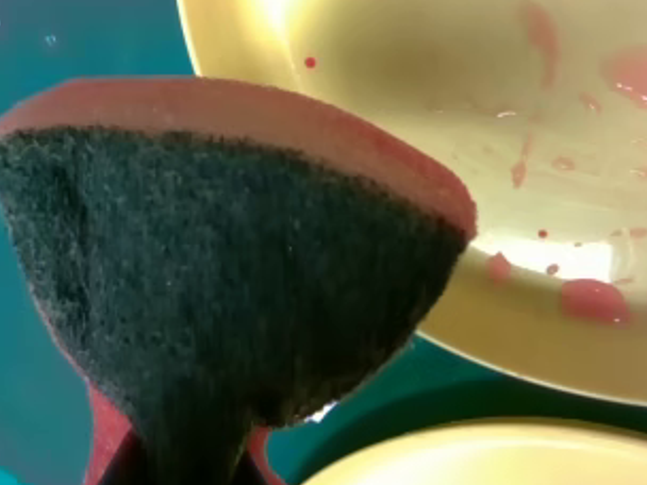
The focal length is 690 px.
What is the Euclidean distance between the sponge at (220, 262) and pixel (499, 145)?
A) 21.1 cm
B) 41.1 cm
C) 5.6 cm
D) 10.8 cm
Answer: D) 10.8 cm
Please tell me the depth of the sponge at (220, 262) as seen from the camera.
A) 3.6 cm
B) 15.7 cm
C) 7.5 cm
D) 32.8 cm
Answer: C) 7.5 cm
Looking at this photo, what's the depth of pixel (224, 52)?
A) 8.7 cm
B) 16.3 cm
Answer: B) 16.3 cm
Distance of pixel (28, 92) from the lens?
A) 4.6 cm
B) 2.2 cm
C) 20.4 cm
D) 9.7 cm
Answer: C) 20.4 cm
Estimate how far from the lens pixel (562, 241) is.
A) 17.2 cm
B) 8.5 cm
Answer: A) 17.2 cm
